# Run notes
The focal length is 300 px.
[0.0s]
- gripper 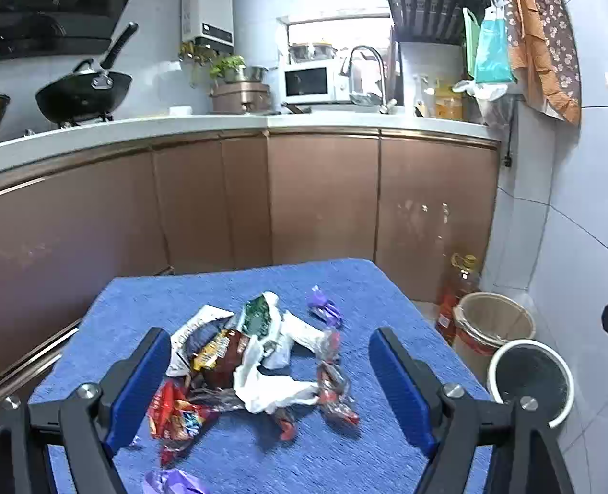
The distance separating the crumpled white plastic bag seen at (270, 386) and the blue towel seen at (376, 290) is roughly 31.0 centimetres.
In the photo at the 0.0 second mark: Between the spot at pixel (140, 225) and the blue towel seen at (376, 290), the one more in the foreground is the blue towel seen at (376, 290).
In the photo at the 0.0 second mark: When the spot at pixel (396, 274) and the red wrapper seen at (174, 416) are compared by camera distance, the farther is the spot at pixel (396, 274).
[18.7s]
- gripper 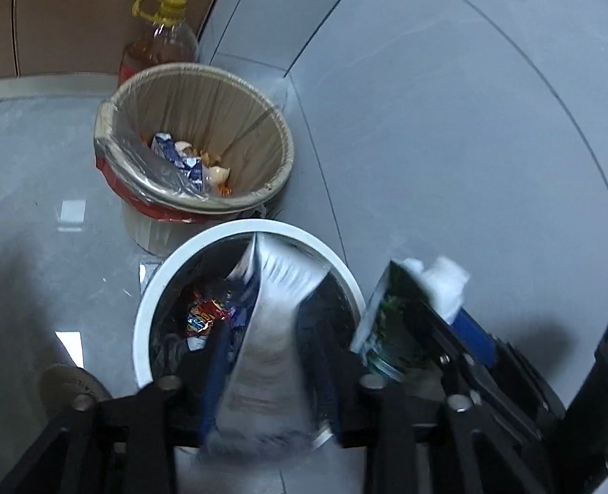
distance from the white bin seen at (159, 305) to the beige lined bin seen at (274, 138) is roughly 32.7 centimetres
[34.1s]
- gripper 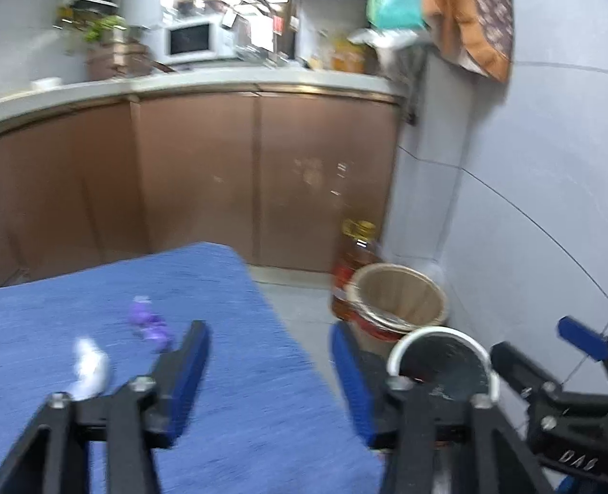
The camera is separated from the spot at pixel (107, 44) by 89.6 centimetres.
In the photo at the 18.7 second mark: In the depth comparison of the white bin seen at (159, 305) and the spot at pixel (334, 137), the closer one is the white bin seen at (159, 305).
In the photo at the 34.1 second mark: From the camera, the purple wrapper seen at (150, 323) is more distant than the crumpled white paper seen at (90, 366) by 8.4 centimetres.
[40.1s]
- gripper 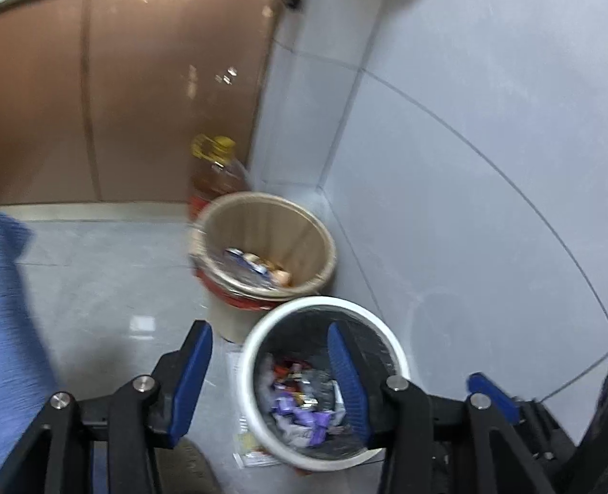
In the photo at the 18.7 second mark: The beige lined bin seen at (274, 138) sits 44.8 centimetres from the camera.
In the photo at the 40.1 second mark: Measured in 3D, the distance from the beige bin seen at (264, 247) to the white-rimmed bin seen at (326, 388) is 38.6 centimetres.
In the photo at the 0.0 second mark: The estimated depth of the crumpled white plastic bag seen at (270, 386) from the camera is 28.4 centimetres.
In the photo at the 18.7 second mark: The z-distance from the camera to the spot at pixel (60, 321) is 38.3 centimetres.
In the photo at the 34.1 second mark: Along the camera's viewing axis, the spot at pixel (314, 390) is 29.3 centimetres out.
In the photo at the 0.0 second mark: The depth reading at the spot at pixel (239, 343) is 31.0 centimetres.
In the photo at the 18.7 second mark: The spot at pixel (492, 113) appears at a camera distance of 20.2 centimetres.
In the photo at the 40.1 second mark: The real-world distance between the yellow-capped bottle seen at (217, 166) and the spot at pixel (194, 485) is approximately 71.0 centimetres.
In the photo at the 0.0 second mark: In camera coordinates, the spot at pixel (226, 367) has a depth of 28.6 centimetres.
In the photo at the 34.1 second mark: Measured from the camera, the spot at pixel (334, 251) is 109.0 centimetres away.
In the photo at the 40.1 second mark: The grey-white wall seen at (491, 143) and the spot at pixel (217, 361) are 67.3 centimetres apart.
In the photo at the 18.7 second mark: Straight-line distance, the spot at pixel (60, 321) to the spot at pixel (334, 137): 55.9 centimetres.
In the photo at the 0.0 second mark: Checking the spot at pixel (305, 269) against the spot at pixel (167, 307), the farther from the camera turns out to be the spot at pixel (305, 269).
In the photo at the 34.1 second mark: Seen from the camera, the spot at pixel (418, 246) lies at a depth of 86.6 centimetres.
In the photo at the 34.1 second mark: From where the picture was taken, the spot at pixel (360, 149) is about 89.8 centimetres away.
